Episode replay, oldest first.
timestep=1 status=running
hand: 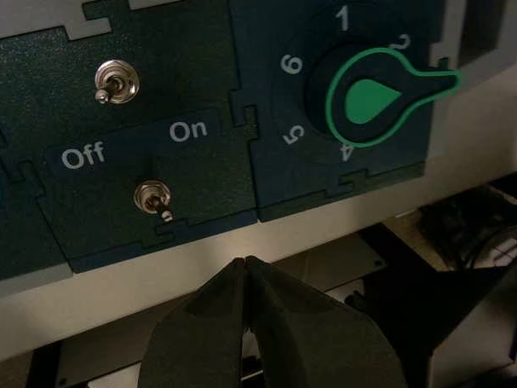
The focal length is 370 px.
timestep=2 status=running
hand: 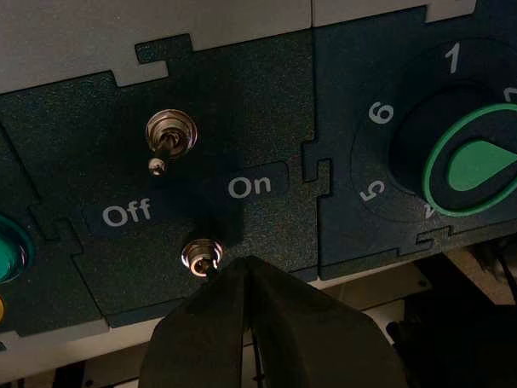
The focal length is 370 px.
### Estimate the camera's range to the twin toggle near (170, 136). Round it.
5 inches.

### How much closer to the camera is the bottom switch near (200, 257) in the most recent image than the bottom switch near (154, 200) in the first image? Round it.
1 inch.

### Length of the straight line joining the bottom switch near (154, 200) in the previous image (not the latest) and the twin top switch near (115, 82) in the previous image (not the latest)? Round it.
2 inches.

